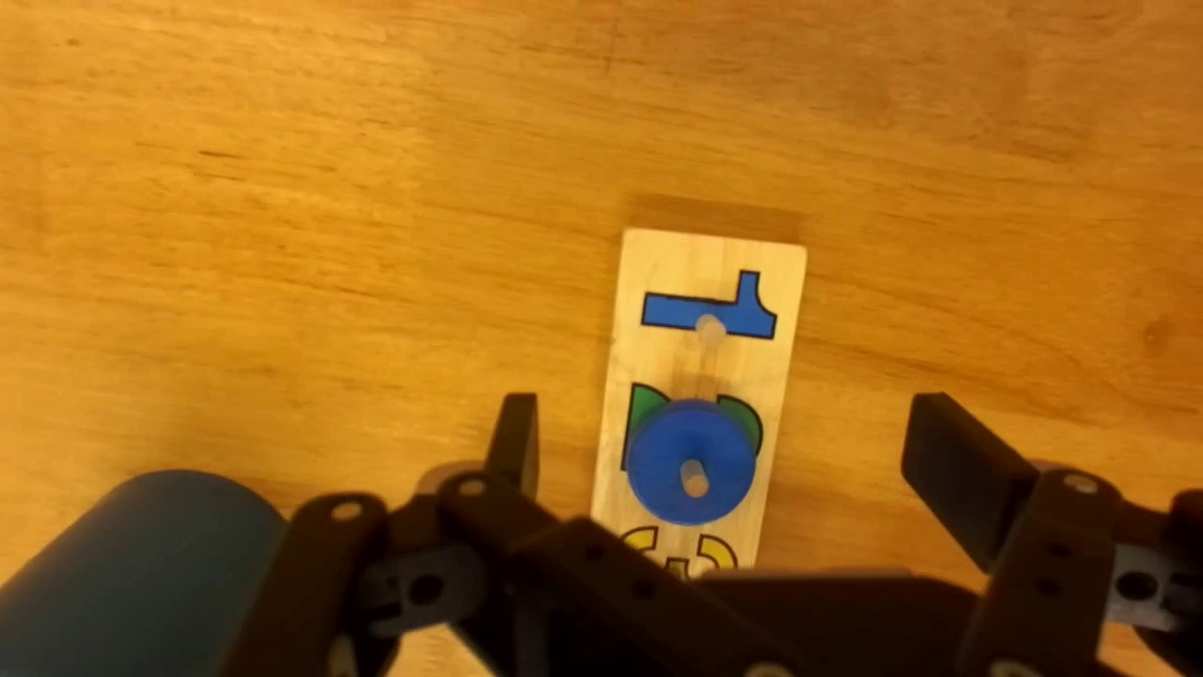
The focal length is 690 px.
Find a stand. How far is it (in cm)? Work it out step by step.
Position in the image: (659, 362)
Edge pixels: (604, 394), (780, 415)
Size in pixels = √((780 − 604)² + (415 − 394)²) = 177 px
Real size ≈ 5.5 cm
Distance = focal length × real size ÷ size in pixels = 690 × 5.5 ÷ 177 = 21.4 cm
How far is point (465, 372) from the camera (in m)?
0.22
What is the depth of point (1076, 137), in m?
0.20
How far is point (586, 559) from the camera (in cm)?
8.9
